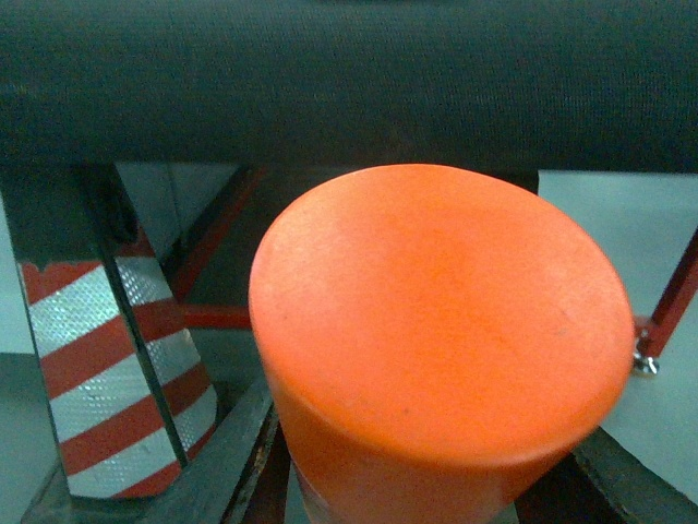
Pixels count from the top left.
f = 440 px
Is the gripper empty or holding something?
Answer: Holding something
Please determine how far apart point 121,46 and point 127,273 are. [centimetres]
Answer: 43
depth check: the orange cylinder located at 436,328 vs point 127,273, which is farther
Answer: point 127,273
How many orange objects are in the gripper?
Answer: There is one orange object.
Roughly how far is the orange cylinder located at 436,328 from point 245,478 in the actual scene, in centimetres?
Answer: 4
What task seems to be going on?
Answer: Gripping an orange object
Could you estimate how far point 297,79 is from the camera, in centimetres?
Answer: 20
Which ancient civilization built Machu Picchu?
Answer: The Inca
